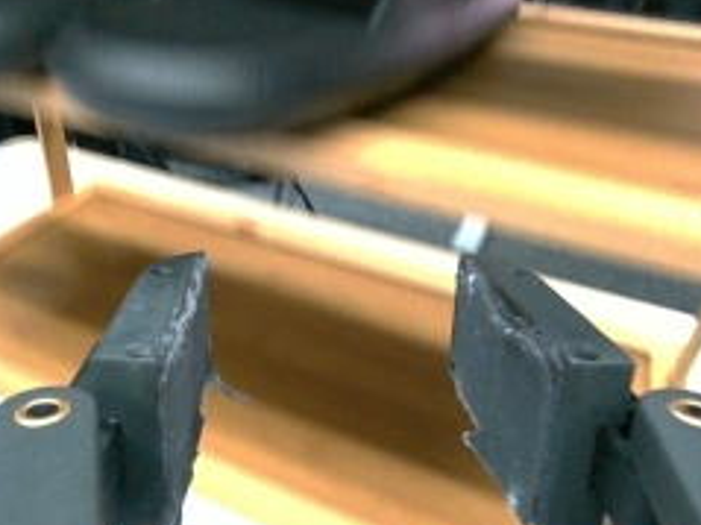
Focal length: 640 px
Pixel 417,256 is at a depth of 48 centimetres.
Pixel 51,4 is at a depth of 20 centimetres.
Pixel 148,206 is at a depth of 50 centimetres.
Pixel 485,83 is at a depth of 25 centimetres.
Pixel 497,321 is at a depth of 9 centimetres.
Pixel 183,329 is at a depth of 8 centimetres.
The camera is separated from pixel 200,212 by 50 centimetres.
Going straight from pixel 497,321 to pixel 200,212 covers 44 centimetres.
